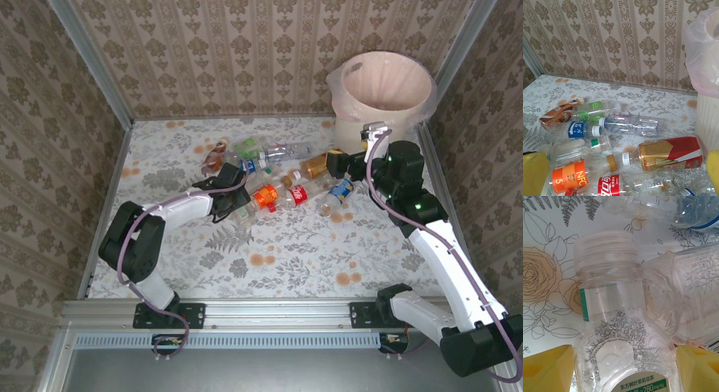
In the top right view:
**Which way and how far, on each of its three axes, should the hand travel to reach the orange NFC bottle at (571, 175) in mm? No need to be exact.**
Left by 124 mm; down by 243 mm; forward by 185 mm.

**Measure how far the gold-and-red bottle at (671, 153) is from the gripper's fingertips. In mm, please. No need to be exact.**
294 mm.

